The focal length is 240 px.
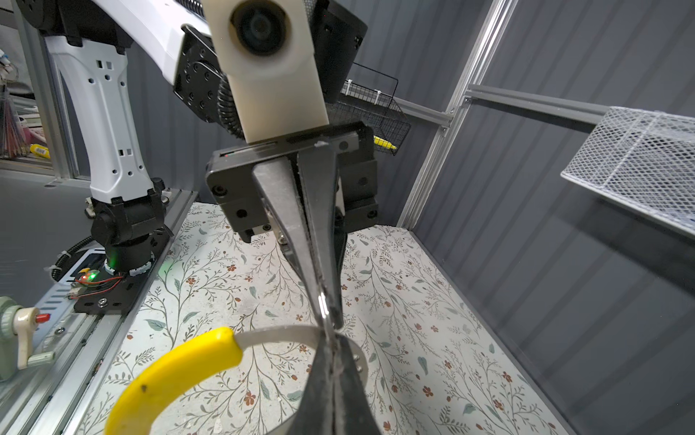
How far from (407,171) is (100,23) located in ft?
2.55

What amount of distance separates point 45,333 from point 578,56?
1020 millimetres

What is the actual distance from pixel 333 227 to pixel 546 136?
0.66 meters

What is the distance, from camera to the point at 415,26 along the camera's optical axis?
65.7 centimetres

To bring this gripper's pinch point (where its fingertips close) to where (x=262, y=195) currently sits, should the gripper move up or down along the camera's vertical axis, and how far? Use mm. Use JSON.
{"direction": "up", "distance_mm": 58}

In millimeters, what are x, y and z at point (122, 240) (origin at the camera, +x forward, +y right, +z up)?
(379, -330, -42)

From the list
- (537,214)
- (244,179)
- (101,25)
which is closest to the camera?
(244,179)

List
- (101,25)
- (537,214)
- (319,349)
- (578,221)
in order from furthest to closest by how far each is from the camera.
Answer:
1. (537,214)
2. (578,221)
3. (101,25)
4. (319,349)

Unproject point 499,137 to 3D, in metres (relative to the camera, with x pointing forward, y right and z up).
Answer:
(0.645, 0.437, 0.183)

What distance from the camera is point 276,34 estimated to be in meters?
0.10

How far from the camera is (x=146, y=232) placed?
1.328ft

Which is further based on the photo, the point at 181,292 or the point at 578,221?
the point at 578,221

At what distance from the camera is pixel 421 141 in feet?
2.66

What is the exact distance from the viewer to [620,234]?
1.363ft

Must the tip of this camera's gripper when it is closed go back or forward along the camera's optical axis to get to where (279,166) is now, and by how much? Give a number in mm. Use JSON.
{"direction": "forward", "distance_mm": 34}

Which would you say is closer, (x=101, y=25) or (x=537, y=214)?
(x=101, y=25)

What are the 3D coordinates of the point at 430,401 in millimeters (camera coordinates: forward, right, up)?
(396, 156, -290)

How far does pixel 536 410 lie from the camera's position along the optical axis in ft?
1.42

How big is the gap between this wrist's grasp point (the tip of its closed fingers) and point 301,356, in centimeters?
35.5

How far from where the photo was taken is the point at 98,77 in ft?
1.03

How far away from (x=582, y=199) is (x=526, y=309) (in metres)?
0.24

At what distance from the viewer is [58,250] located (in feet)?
1.44

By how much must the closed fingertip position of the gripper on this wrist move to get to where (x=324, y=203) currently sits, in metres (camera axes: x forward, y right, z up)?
(0.022, -0.004, 0.054)

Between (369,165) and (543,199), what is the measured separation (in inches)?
22.47

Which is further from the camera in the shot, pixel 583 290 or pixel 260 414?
pixel 583 290

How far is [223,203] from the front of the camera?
14.2cm

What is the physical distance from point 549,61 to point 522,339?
0.59 meters
